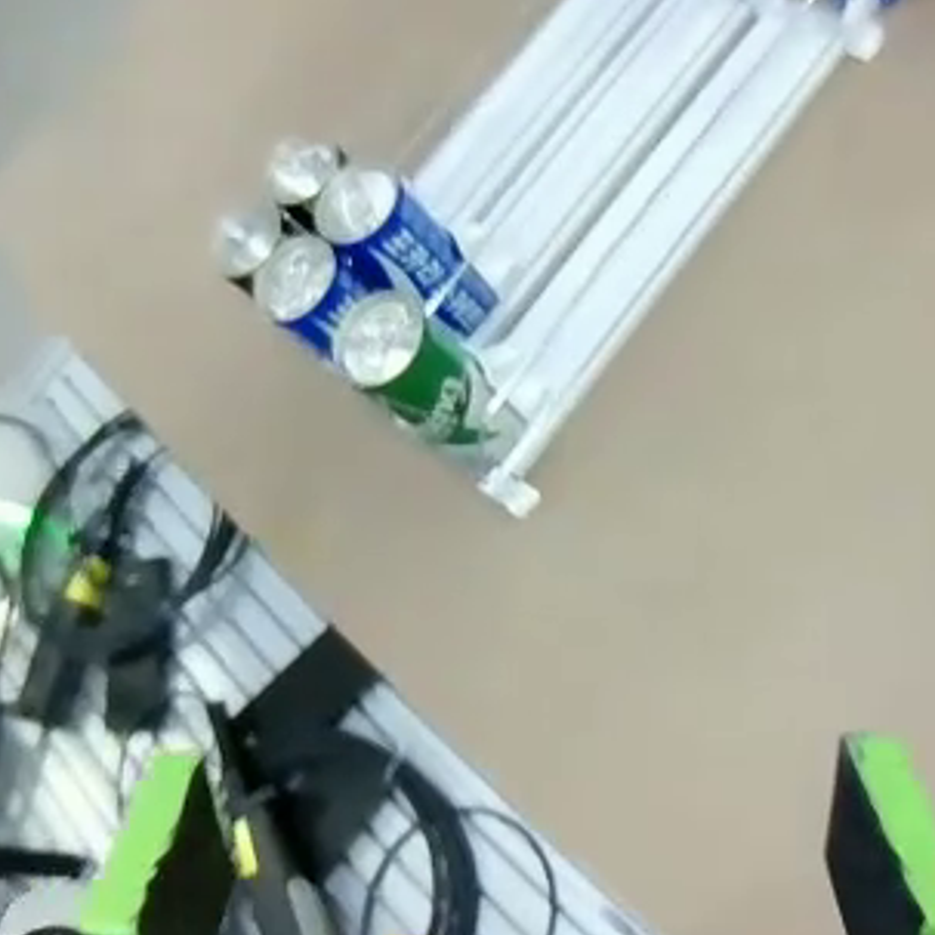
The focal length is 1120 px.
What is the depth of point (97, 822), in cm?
86.9
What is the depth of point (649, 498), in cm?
62.6
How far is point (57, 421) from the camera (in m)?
1.056
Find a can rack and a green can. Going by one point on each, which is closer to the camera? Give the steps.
Can rack: pixel (621, 131), depth ≈ 72.3 cm
Green can: pixel (387, 353), depth ≈ 55.3 cm
Compare the depths: 55.3 < 72.3
Answer: green can
